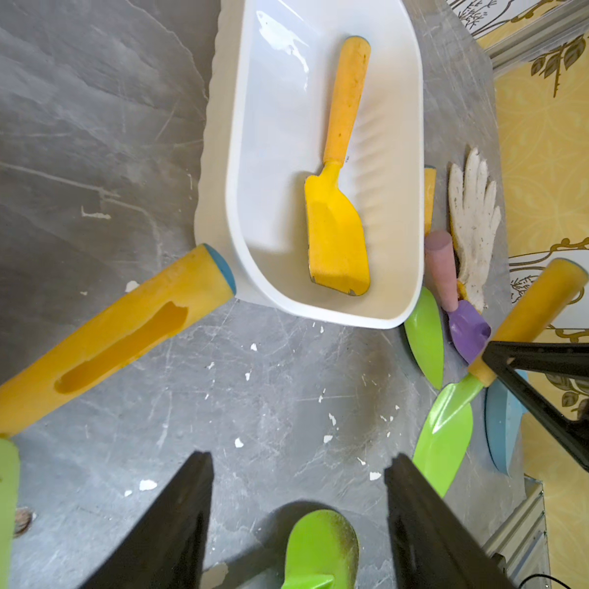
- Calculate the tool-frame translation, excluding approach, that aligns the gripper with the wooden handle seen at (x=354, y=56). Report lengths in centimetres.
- Move 5.2 cm to the right and 12.4 cm up.
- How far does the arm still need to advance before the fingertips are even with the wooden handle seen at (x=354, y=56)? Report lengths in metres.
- Around 0.259 m to go.
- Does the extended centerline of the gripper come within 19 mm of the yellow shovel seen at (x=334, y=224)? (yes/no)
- no
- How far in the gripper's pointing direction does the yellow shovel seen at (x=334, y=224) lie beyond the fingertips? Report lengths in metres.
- Close to 0.188 m.
